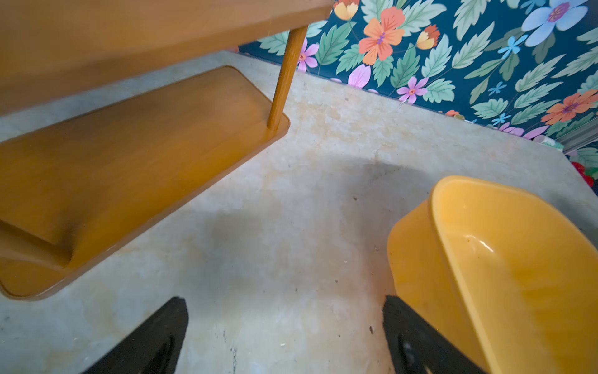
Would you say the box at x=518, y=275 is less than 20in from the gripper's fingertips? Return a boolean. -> True
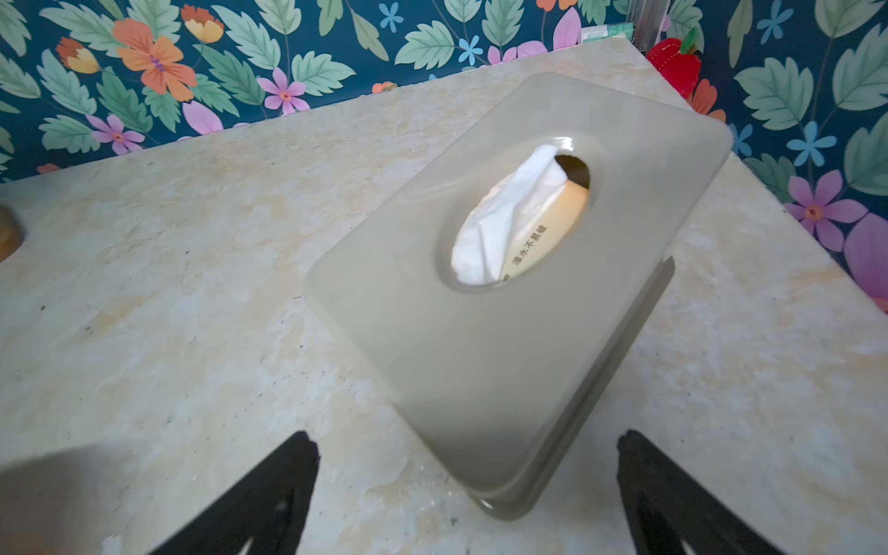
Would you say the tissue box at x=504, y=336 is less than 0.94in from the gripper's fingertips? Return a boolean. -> False
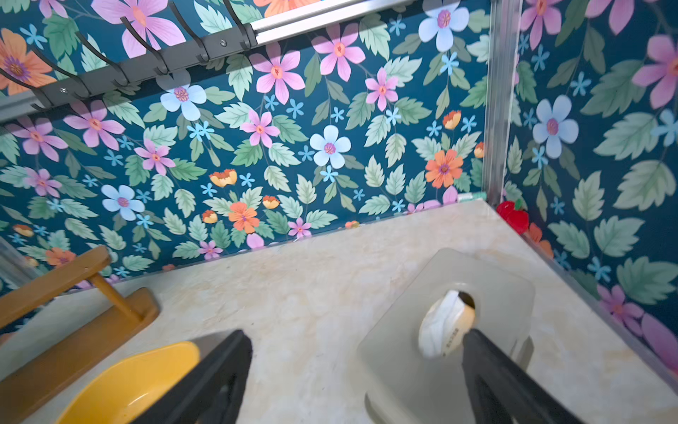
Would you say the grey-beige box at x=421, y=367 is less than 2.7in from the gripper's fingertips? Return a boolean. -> False
